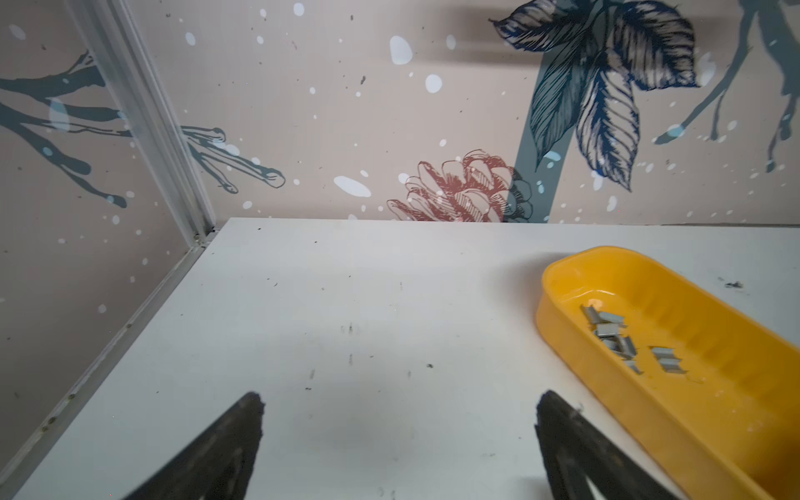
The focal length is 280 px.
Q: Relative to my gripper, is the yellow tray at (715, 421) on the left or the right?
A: right
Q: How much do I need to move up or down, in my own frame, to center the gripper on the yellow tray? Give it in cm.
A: down 16.7 cm
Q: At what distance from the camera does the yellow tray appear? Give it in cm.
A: 26.1 cm
